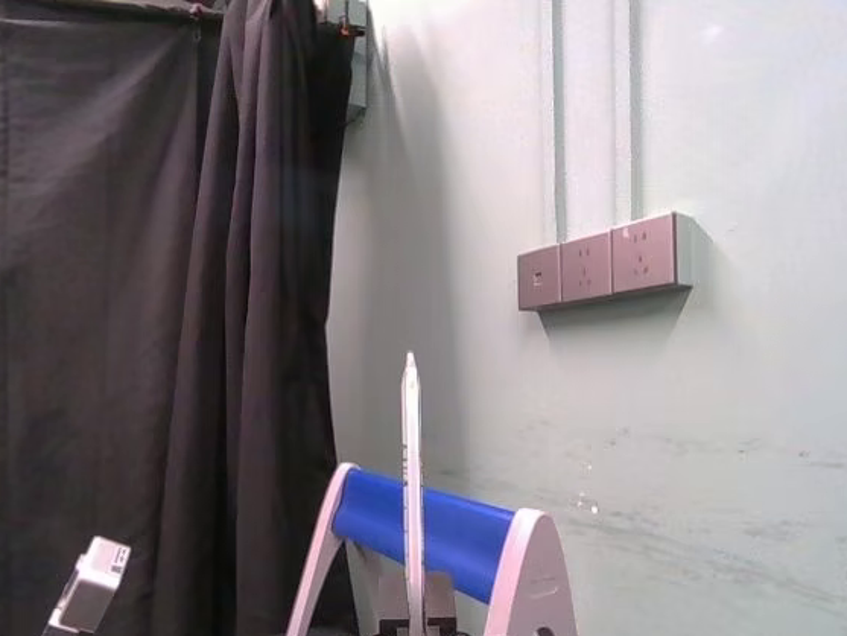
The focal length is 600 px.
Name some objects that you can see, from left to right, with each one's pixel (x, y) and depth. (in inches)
- power outlet: [539, 283], 34.8 in
- power outlet: [586, 262], 31.8 in
- power outlet: [647, 254], 28.5 in

